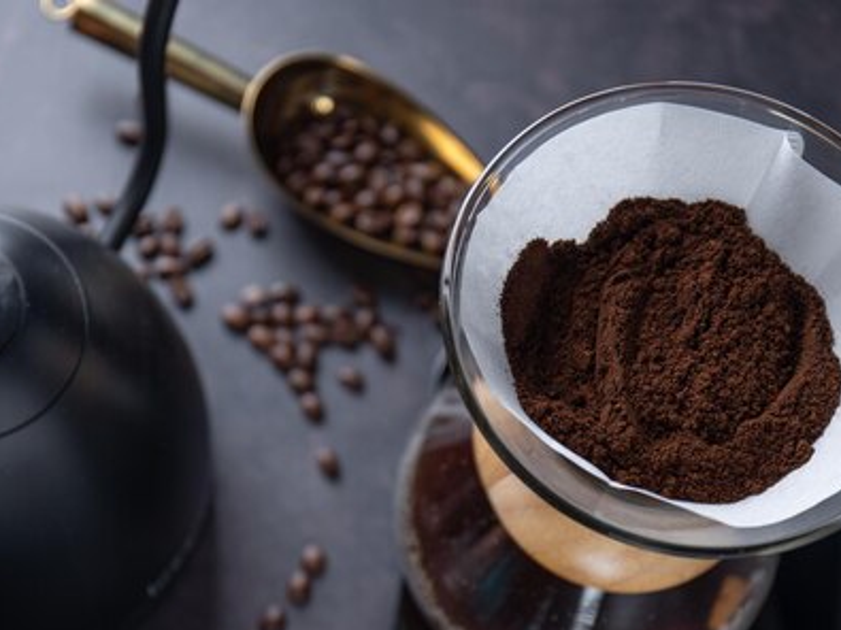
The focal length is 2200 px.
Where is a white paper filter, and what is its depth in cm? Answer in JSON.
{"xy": [773, 213], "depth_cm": 59.6}
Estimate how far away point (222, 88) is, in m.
0.799
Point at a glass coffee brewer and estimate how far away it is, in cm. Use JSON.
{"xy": [607, 556], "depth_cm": 63.0}
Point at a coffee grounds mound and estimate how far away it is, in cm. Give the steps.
Pixel: (671, 352)
Edge pixels: (509, 271), (825, 424)
Size in pixels = sqrt((825 - 509)^2 + (424 - 271)^2) = 351 px
True size ≈ 9.1 cm
Distance = focal length * true size / size in pixels = 2200 * 9.1 / 351 = 57.0 cm
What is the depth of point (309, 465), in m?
0.796
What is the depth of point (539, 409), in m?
0.573
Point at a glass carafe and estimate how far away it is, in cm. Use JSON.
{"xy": [597, 539], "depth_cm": 62.4}
